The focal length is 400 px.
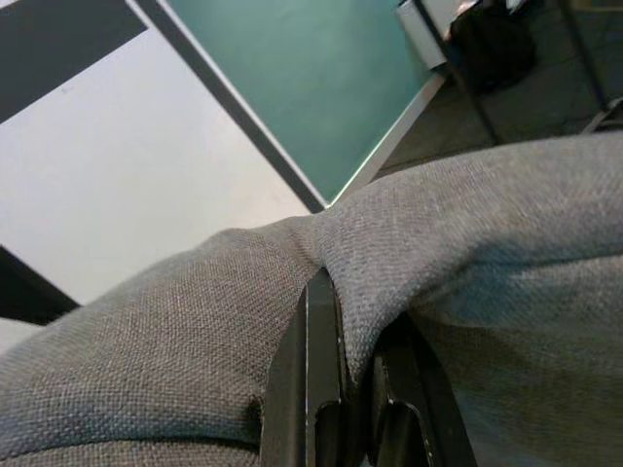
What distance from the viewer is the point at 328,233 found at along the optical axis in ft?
0.333

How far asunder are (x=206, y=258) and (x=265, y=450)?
0.220 ft

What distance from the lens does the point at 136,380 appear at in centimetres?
7.7

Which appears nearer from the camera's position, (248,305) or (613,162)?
(613,162)

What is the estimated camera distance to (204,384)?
78mm

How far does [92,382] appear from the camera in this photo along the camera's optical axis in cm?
7.8

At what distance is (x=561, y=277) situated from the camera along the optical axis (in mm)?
66

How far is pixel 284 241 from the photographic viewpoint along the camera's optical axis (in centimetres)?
12.7

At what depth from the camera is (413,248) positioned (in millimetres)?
73

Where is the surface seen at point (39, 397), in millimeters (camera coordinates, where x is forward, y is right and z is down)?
(77, -53, 33)

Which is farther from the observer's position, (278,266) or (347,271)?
(278,266)

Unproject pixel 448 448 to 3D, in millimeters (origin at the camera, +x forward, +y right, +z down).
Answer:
(62, 22, 35)

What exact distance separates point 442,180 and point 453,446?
4.8cm

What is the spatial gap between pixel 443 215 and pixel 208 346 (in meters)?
0.055

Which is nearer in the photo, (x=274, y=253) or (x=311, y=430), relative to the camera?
(x=311, y=430)

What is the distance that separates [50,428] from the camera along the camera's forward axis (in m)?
0.075

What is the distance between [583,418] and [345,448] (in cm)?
6.6

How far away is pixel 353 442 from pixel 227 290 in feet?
0.157

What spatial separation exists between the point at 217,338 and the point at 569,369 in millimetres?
79

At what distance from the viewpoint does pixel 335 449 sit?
0.065 metres

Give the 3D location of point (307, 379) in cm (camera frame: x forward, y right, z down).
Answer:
(6.8, 0.0, 2.6)
